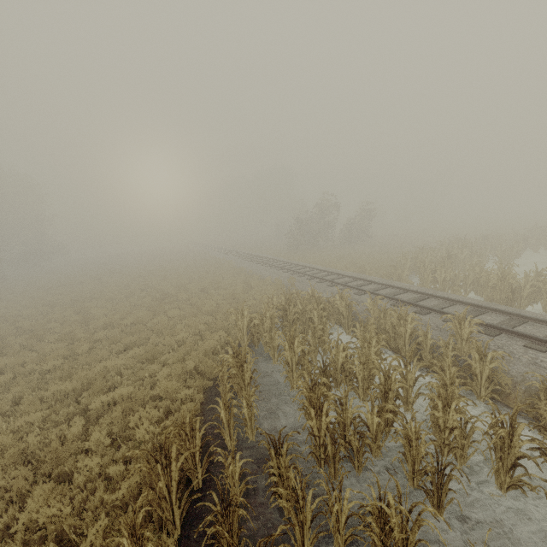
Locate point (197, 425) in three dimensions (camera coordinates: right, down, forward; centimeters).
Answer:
(-147, 292, 527)

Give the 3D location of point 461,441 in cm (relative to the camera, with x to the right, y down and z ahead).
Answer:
(356, 319, 519)

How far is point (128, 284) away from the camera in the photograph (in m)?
24.3

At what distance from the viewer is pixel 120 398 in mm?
8008

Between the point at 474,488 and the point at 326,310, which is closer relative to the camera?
the point at 474,488

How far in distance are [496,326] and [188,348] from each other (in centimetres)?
1079

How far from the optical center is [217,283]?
21453 mm

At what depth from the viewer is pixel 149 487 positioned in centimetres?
441

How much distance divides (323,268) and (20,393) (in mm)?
18892

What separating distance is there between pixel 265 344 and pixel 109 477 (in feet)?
19.5

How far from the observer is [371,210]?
34469 millimetres

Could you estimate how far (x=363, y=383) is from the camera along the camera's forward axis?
733 centimetres

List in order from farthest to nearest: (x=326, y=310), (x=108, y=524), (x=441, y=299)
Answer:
1. (x=441, y=299)
2. (x=326, y=310)
3. (x=108, y=524)

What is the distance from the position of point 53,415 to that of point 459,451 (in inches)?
388

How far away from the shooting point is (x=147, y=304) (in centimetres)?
1781

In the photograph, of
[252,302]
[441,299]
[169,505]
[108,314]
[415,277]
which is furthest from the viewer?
[415,277]

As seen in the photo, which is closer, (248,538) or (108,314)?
(248,538)

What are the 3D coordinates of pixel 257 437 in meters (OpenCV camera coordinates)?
(-0.38, 3.96, 6.62)

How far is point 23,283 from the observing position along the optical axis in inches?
1289

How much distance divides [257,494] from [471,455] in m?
4.14
